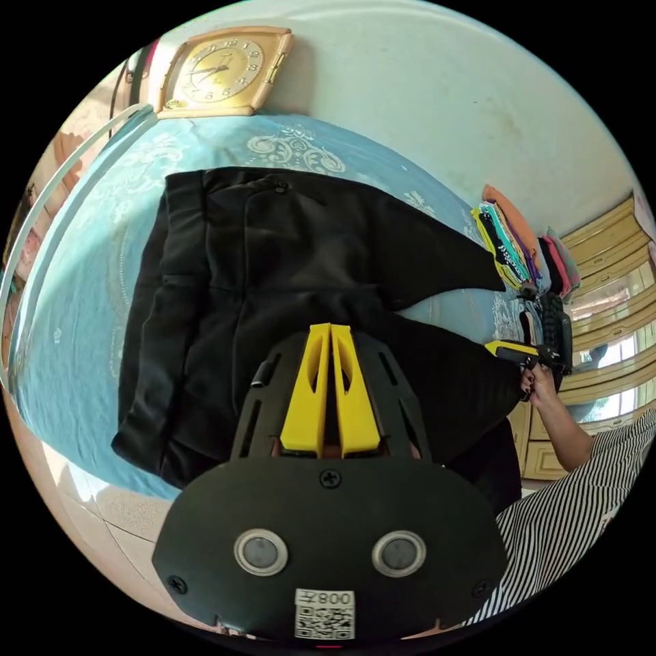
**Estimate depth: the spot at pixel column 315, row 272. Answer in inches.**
Approximately 11in.

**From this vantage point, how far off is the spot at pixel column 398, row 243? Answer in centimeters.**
Approximately 38cm.

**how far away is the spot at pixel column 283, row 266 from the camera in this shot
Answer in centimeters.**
Approximately 26cm.

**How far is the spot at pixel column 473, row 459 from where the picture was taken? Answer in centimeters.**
Approximately 35cm.

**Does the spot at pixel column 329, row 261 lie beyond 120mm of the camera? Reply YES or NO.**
YES.

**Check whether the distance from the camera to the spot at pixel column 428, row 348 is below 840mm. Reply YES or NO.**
YES.

